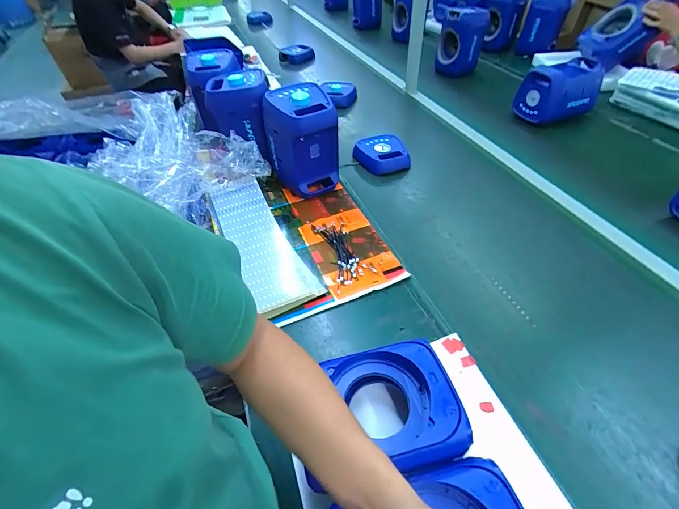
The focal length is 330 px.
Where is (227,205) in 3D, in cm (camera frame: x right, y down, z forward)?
(-28.6, -12.6, 84.6)

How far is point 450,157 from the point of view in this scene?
1140 mm

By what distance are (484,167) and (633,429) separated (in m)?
0.755

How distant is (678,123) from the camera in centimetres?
99.0

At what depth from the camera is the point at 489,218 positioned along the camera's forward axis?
2.724 ft

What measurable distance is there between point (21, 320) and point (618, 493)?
2.276 ft

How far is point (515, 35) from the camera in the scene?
138.1 centimetres

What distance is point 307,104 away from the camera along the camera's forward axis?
753 millimetres

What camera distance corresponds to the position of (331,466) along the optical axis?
0.287m

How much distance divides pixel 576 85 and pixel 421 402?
3.513ft

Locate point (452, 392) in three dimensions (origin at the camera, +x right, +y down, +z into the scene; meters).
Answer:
(0.157, 0.192, 0.460)

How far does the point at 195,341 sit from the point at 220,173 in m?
0.687

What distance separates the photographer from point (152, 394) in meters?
0.190

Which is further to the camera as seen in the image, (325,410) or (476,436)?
(476,436)

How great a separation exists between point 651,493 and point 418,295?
43.2 centimetres

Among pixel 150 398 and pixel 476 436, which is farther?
pixel 476 436

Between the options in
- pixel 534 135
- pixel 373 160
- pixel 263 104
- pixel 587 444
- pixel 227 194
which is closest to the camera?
pixel 587 444

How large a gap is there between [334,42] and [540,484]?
1757 mm

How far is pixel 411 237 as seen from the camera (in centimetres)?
83.4

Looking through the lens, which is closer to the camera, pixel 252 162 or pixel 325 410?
pixel 325 410

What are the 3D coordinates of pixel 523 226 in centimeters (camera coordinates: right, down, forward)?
(44.7, -6.8, 80.1)

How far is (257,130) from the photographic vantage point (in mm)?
843

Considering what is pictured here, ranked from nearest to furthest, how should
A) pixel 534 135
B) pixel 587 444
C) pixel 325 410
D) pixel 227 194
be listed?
pixel 325 410, pixel 587 444, pixel 227 194, pixel 534 135
